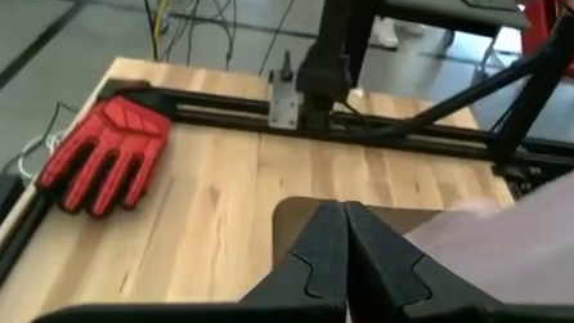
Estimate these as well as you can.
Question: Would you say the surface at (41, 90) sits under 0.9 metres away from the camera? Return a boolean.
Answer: False

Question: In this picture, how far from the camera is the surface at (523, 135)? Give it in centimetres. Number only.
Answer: 73.3

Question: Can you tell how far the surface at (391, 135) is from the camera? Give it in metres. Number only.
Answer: 0.763

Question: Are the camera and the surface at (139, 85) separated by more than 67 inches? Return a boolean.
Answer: False

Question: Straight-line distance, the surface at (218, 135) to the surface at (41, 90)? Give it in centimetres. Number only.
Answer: 170.8

